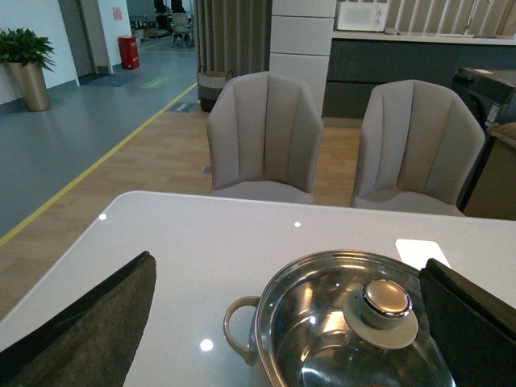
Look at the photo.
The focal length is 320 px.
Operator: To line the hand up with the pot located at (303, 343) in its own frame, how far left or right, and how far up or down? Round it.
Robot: To line the gripper up with the pot located at (303, 343) in its own frame, it should move 5 cm right and 29 cm down.
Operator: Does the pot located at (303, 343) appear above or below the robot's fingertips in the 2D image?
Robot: In the 2D image, the pot located at (303, 343) is below the robot's fingertips.
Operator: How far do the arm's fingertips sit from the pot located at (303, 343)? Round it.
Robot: Distance from the claw tips to the pot located at (303, 343) is estimated at 34 cm.
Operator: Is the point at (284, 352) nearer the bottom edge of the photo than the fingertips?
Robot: Yes.
